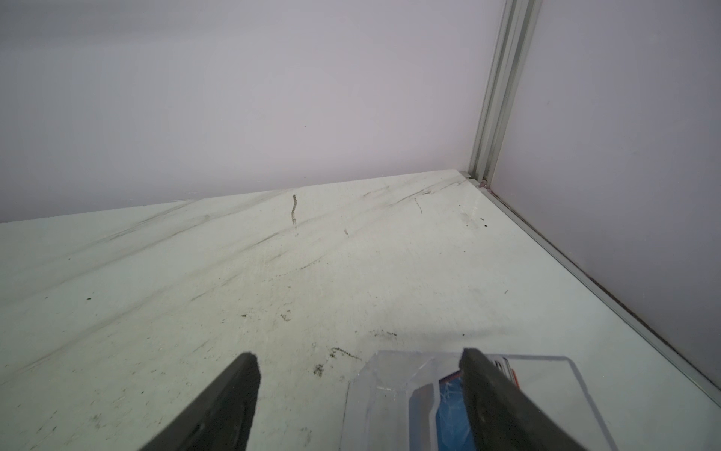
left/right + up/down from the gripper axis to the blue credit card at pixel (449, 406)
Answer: right 1.8 inches / down 1.8 inches
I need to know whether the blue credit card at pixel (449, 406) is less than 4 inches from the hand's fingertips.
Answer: yes
